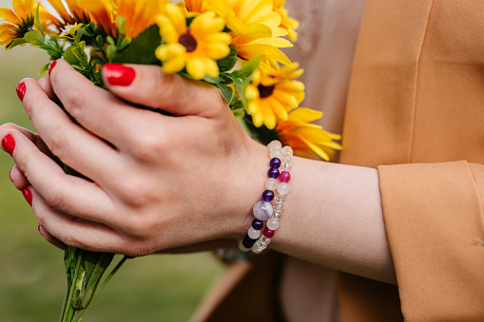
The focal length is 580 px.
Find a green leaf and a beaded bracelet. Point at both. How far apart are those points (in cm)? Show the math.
Green leaf: pixel (142, 48), depth ≈ 29.7 cm
Beaded bracelet: pixel (268, 197), depth ≈ 34.6 cm
Gap across the image ≈ 10.3 cm
Depth gap = 34.6 - 29.7 = 4.9 cm
Distance = √(gap across the image² + depth gap²) = √(10.3² + 4.9²) = 11.4 cm
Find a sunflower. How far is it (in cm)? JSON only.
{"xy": [191, 42], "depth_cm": 28.5}
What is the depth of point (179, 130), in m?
0.304
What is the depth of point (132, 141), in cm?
29.5
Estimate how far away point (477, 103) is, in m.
0.366
